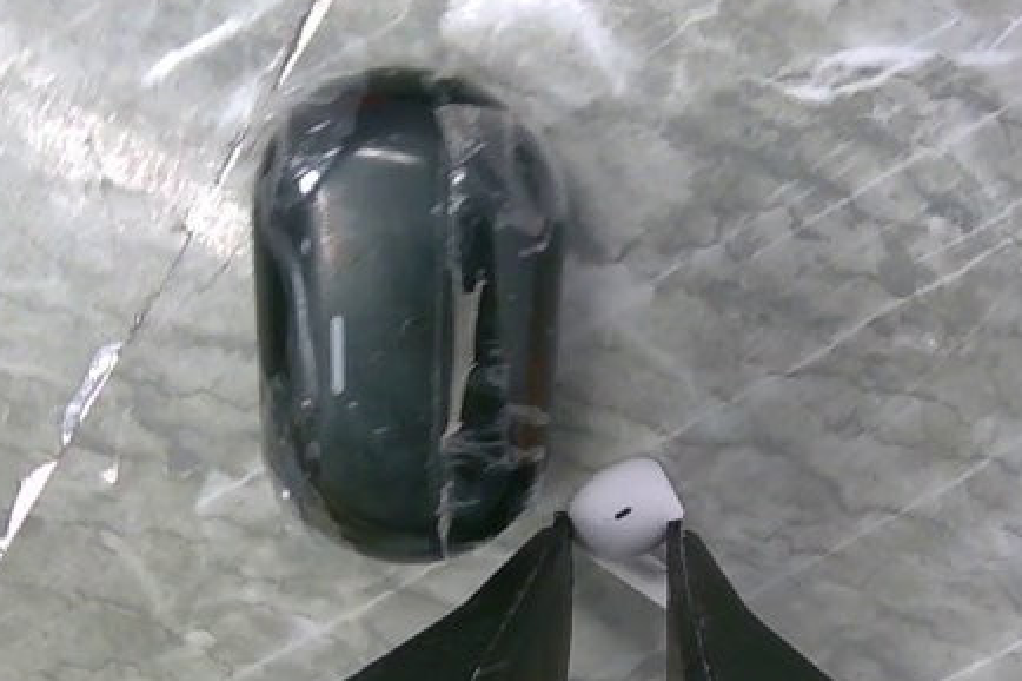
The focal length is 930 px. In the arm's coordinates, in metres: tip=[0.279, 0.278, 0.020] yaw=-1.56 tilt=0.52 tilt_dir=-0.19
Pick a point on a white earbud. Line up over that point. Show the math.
White earbud: at (622, 512)
Spot straight below the gripper: (613, 545)
Gap right in the picture ~ 0.001 m
Gap up in the picture ~ 0.006 m
Picture right, in the arm's axes = (cos(yaw), sin(yaw)) = (cos(-1.56), sin(-1.56)) = (0.011, -1.000)
Picture up, in the arm's axes = (-sin(yaw), cos(yaw)) = (1.000, 0.011)
Move = gap right * picture right + gap up * picture up = 0.001 * (0.011, -1.000) + 0.006 * (1.000, 0.011) = (0.006, -0.001) m
Goal = tip + move = (0.279, 0.278) + (0.006, -0.001) = (0.285, 0.277) m
Distance to move = sqrt(0.006**2 + (-0.001)**2) = 0.006 m
Lined up to begin with (within 0.02 m)? 0.006 < 0.02, so yes
